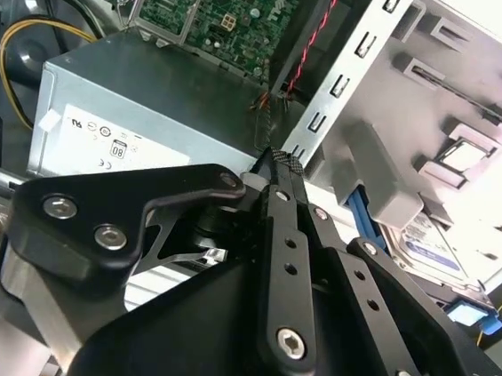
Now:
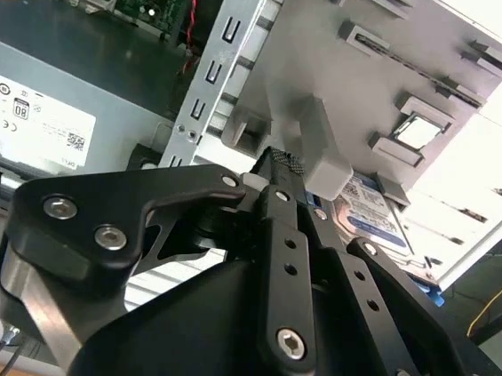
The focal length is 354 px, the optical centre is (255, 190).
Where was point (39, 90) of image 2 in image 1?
[138, 132]
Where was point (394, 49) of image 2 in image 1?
[449, 80]
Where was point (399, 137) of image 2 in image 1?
[444, 160]
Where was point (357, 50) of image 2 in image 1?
[413, 81]
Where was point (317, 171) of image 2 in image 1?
[391, 203]
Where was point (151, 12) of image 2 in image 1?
[217, 44]
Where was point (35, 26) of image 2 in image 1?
[126, 68]
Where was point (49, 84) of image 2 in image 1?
[149, 128]
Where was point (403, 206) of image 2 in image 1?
[447, 227]
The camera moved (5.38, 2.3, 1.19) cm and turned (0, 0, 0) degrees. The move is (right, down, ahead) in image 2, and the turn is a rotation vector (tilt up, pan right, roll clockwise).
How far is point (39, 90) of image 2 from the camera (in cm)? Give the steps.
In image 1: (138, 132)
Lens distortion: small
With the camera's turn undone = (138, 132) rotated by (0, 0, 0) degrees = (138, 132)
Parallax in x = 138 − 39 = 99 px
Pixels from centre = 138 − 255 = -117 px
Depth = (focal length × move right − pixels from centre × move ahead) ÷ parallax = (354 × 5.38 − (-117) × 1.19) ÷ 99 = (1904.52 − (-139.23)) ÷ 99 = 2043.75 ÷ 99 = 20.6 cm
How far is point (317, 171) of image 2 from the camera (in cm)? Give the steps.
In image 1: (391, 203)
Lens distortion: small
With the camera's turn undone = (391, 203) rotated by (0, 0, 0) degrees = (391, 203)
Parallax in x = 391 − 317 = 74 px
Pixels from centre = 391 − 255 = 136 px
Depth = (focal length × move right − pixels from centre × move ahead) ÷ parallax = (354 × 5.38 − 136 × 1.19) ÷ 74 = (1904.52 − 161.84) ÷ 74 = 1742.68 ÷ 74 = 23.5 cm
